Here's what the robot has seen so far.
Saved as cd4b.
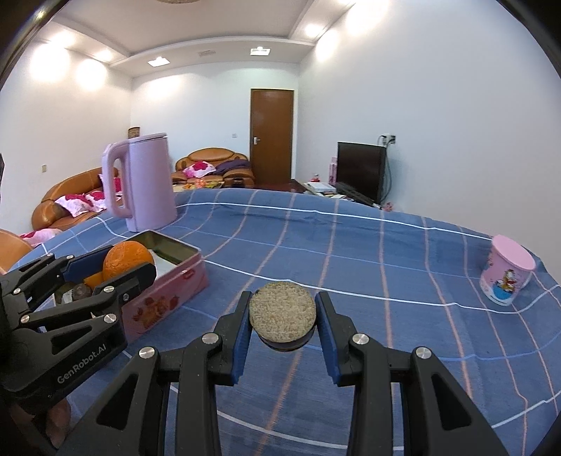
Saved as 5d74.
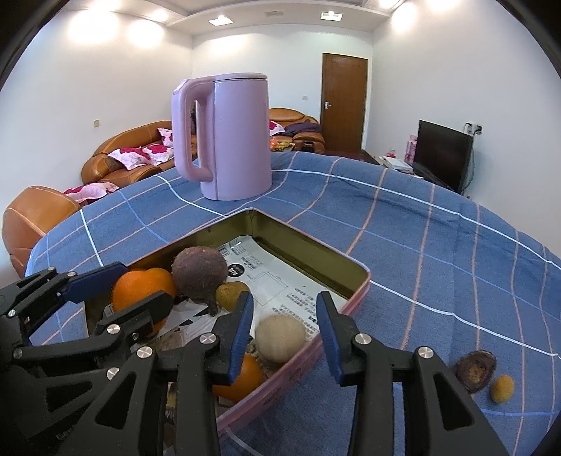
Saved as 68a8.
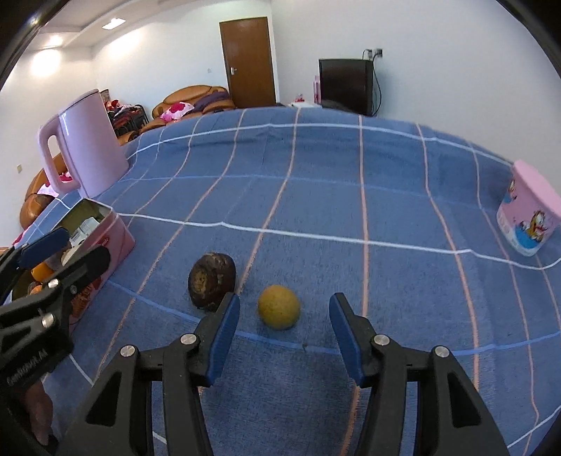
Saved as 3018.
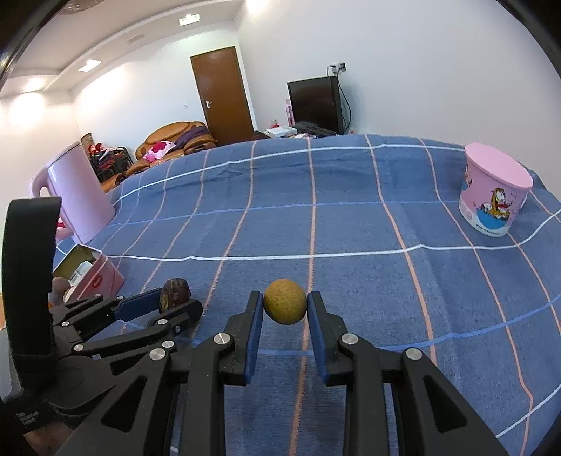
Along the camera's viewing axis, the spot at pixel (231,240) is 24 cm out.
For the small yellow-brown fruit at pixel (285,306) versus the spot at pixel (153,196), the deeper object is the spot at pixel (153,196).
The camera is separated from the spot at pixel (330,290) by 17 cm.
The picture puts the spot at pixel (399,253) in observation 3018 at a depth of 18 cm.
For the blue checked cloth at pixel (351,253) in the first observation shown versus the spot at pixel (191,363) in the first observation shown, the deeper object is the blue checked cloth at pixel (351,253) in the first observation shown.
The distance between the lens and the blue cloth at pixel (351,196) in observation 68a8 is 22 cm.
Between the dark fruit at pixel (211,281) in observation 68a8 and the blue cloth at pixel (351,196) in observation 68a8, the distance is 16 cm.
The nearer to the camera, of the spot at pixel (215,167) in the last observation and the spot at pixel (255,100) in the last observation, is the spot at pixel (215,167) in the last observation.
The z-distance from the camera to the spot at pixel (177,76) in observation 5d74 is 273 cm.
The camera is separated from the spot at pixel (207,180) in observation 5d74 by 33 cm.
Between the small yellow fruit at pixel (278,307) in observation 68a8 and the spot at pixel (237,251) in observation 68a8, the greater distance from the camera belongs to the spot at pixel (237,251) in observation 68a8.
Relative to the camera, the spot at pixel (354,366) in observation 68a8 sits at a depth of 7 cm.
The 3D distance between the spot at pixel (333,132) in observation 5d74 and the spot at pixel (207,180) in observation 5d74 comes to 409 cm.
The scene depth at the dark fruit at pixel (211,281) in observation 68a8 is 13 cm.
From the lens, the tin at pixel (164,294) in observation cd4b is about 20 cm away.
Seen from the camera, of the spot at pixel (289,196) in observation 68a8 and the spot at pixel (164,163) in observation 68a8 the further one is the spot at pixel (164,163) in observation 68a8.
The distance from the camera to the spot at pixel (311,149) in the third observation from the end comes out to 296 cm.
